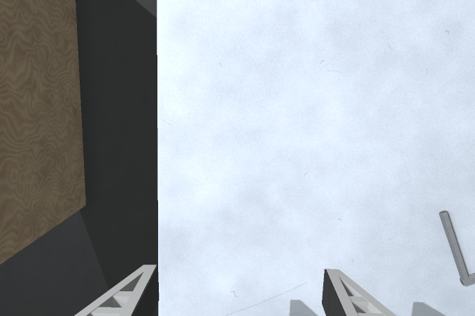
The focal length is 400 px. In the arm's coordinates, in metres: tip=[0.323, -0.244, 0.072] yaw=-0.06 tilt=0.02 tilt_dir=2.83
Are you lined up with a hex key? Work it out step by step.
Hex key: pixel (458, 254)
Spot straight below the gripper: (245, 216)
Offset right in the picture ≈ 0.129 m
Offset up in the picture ≈ -0.018 m
Picture right, in the arm's axes = (cos(yaw), sin(yaw)) = (cos(-0.06), sin(-0.06)) = (0.998, -0.060)
Picture up, in the arm's axes = (-sin(yaw), cos(yaw)) = (0.060, 0.998)
Move = offset right · picture right + offset up · picture up = 0.129 · (0.998, -0.060) + (-0.018) · (0.060, 0.998) = (0.128, -0.026) m
Goal = tip + move = (0.323, -0.244) + (0.128, -0.026) = (0.451, -0.270) m
Length of the move = √(0.128² + (-0.026)²) = 0.131 m
Lined up (within 0.02 m)? 0.131 ≥ 0.02, so no
